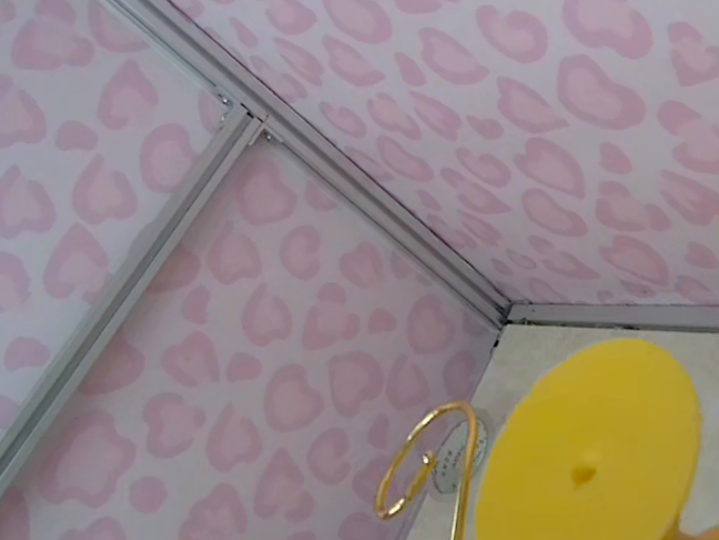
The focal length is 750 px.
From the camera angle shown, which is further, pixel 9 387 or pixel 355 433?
pixel 355 433

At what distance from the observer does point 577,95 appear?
1.796 ft

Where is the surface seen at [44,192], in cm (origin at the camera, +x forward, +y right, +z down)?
(78.2, -30.4, -7.5)

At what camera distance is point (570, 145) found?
0.60 m

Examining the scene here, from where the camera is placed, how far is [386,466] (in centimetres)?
93.2

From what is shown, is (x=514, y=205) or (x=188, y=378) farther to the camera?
(x=188, y=378)

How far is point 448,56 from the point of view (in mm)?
603

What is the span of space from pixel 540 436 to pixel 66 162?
26.77 inches

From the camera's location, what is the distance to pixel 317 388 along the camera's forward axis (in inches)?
35.40

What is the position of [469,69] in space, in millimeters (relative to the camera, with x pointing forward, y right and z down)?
(600, 94, -156)

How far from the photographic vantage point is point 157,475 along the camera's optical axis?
82.7 centimetres

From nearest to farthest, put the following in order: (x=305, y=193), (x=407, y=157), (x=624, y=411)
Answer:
1. (x=624, y=411)
2. (x=407, y=157)
3. (x=305, y=193)

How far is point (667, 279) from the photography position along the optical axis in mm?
688

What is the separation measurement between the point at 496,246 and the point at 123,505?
46.7 cm

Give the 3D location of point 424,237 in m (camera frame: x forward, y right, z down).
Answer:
(0.922, 0.086, -0.040)

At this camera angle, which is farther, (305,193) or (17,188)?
(305,193)

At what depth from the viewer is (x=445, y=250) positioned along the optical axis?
36.72 inches

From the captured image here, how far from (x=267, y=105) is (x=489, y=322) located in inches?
15.32

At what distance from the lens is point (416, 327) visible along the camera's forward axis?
95.2cm

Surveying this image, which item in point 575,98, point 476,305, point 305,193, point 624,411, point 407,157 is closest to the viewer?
point 624,411

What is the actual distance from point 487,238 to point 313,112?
0.781 ft

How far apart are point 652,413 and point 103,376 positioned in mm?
701

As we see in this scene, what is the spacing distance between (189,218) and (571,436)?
0.65 meters
